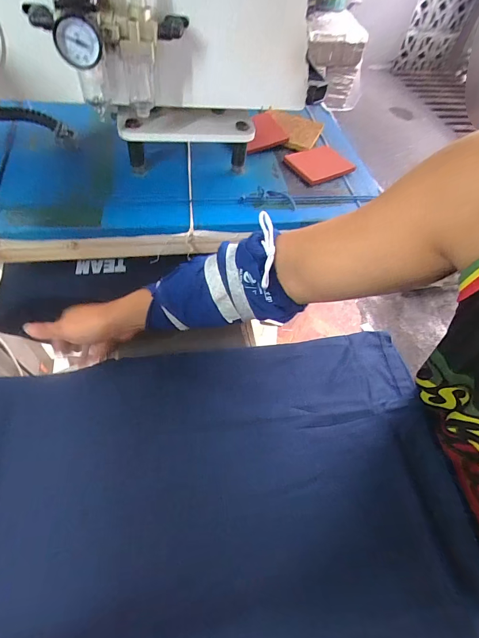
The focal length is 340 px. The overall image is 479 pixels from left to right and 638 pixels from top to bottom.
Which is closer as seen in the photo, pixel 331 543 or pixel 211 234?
pixel 331 543

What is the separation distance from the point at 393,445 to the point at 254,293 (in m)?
0.272

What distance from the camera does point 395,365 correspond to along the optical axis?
1.718 ft

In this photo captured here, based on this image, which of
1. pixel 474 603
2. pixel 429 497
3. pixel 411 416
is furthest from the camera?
pixel 411 416

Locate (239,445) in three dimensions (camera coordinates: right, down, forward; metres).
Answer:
(0.000, 0.151, 0.408)

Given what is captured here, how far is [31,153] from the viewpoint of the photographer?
0.488 metres

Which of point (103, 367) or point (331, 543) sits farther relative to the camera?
point (103, 367)

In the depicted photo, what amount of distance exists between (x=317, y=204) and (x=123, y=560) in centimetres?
50.4

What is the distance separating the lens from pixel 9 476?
1.192 ft

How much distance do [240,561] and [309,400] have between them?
0.652 feet

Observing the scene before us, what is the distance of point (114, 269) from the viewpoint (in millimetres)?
556

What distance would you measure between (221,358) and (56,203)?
0.998 feet

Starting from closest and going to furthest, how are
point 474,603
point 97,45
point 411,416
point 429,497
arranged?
point 97,45
point 474,603
point 429,497
point 411,416

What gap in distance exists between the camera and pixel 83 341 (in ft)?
1.456

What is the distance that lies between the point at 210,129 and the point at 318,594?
0.562 meters

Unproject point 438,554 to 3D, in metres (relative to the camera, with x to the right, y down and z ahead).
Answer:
(0.221, 0.262, 0.379)

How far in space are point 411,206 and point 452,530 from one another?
38.4 cm

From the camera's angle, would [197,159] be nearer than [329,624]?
No

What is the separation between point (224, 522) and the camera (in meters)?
0.362

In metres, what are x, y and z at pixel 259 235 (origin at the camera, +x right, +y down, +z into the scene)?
(0.022, -0.092, 0.378)

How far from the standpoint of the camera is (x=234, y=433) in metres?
0.415

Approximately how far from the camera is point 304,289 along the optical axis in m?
0.362

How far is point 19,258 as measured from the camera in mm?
446
